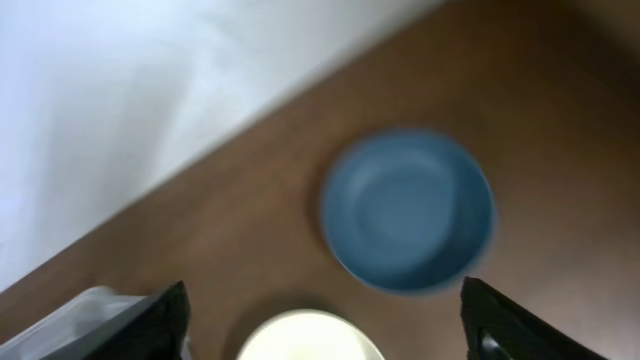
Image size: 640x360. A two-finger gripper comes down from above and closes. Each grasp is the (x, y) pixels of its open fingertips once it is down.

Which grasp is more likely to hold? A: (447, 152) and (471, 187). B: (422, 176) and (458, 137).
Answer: B

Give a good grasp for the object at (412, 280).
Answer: [[453, 209], [498, 208]]

